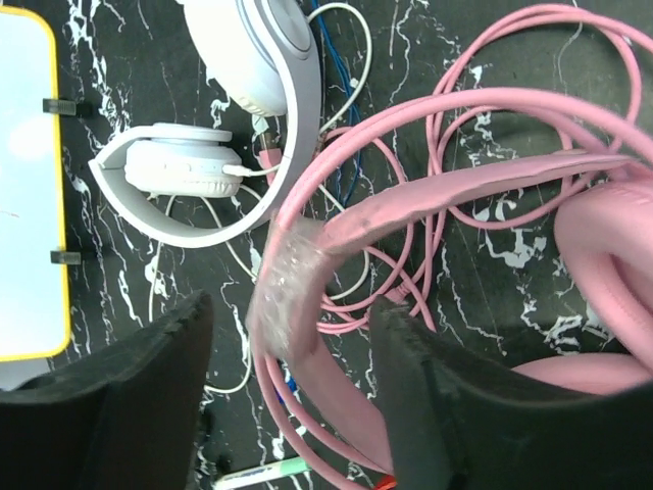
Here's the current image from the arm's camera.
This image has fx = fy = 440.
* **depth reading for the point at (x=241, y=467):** 402 millimeters
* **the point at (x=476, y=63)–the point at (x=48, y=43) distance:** 386 millimeters
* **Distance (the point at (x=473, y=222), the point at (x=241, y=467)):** 307 millimeters
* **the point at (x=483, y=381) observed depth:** 79 millimeters
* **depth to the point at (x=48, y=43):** 397 millimeters
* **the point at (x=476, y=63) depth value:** 254 millimeters
